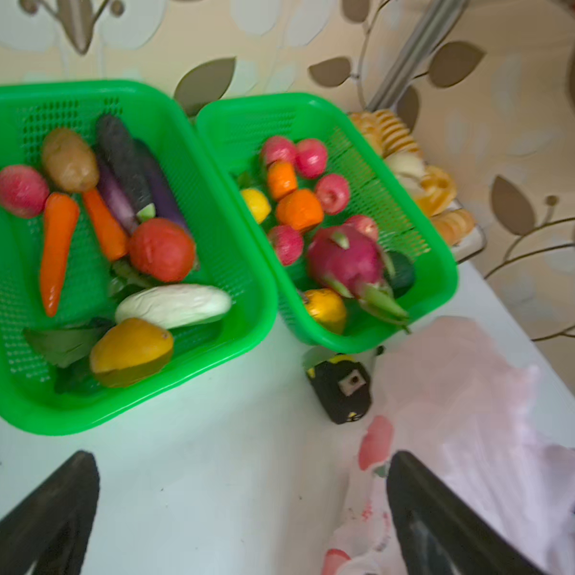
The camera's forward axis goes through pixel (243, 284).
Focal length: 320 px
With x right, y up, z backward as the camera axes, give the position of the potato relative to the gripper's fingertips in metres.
(-0.205, 0.191, -0.281)
